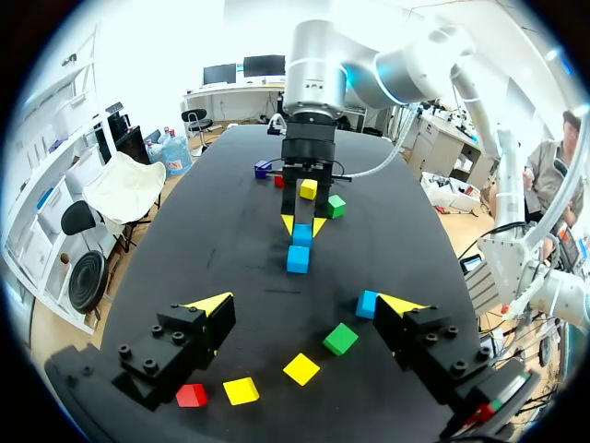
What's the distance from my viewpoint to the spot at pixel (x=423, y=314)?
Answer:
63 mm.
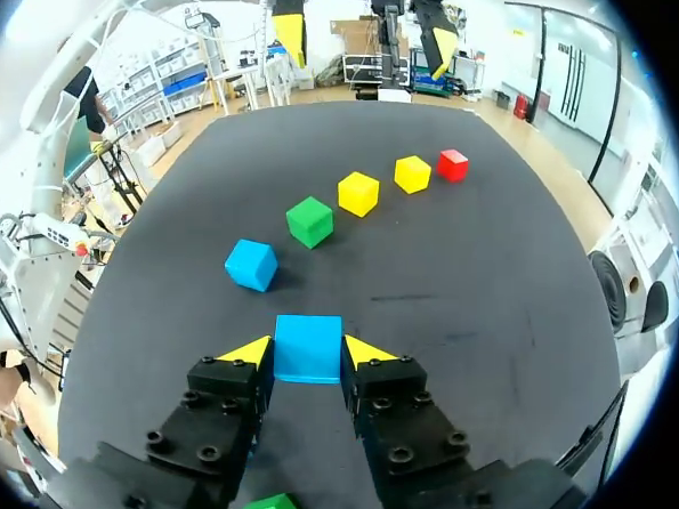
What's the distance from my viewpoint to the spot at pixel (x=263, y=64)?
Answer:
1544 mm.
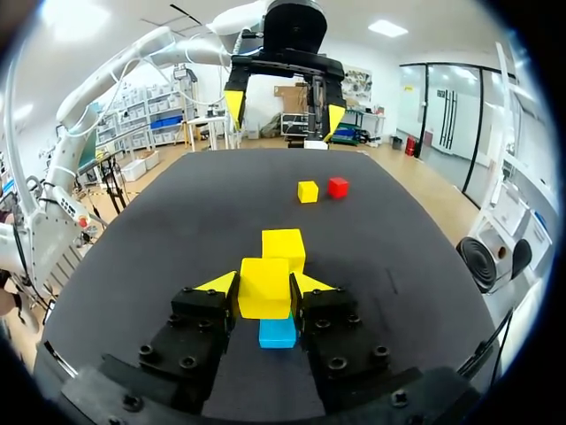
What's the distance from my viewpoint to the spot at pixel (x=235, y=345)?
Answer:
138 mm.
